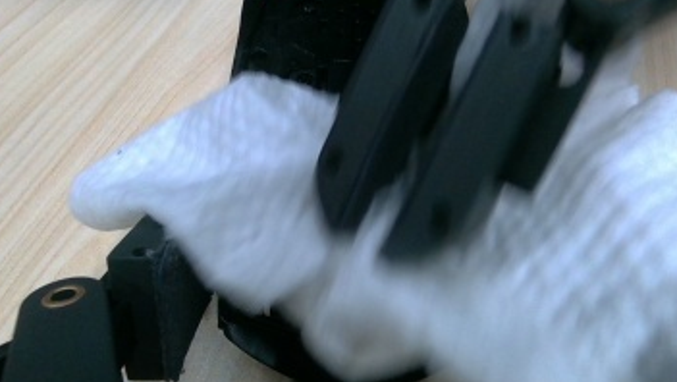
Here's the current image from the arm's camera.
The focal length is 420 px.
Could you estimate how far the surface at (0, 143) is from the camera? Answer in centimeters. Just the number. 14.7
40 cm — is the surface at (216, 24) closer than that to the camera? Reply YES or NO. YES
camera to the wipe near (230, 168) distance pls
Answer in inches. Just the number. 2.9
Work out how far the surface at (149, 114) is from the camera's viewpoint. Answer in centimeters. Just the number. 15.0
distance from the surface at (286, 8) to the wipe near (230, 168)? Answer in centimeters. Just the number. 5.8
